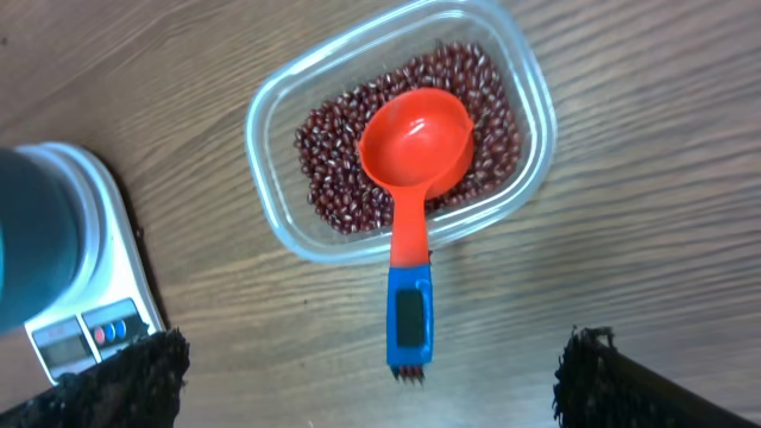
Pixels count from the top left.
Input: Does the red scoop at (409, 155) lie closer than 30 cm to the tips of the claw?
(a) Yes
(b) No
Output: a
